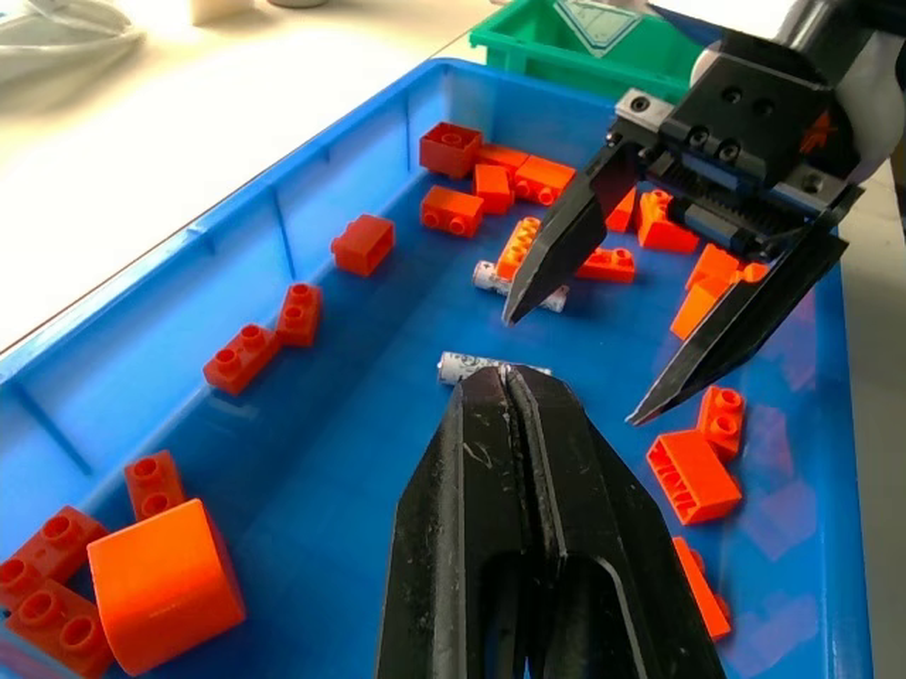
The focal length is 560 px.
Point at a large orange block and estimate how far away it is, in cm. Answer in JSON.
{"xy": [166, 567], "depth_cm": 15.4}
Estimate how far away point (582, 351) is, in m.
0.265
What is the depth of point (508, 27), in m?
0.384
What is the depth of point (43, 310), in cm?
26.3
